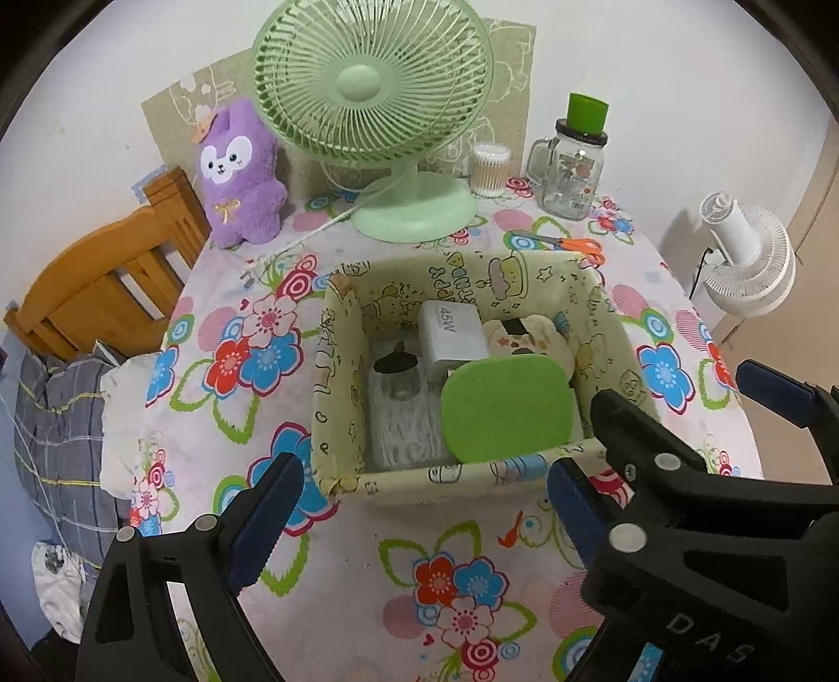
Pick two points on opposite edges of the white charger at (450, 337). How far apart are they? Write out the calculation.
True size ≈ 4.8 cm
Opposite edges: (421, 346), (482, 329)
Size in pixels = sqrt((482 - 421)^2 + (346 - 329)^2) = 63 px
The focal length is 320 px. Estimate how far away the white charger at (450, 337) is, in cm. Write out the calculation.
Distance = focal length * true size / size in pixels = 320 * 4.8 / 63 = 24.4 cm
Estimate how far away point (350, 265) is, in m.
0.216
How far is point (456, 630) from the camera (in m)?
0.176
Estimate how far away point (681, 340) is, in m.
0.292
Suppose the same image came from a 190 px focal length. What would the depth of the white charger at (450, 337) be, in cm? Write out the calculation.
Distance = focal length * true size / size in pixels = 190 * 4.8 / 63 = 14.5 cm
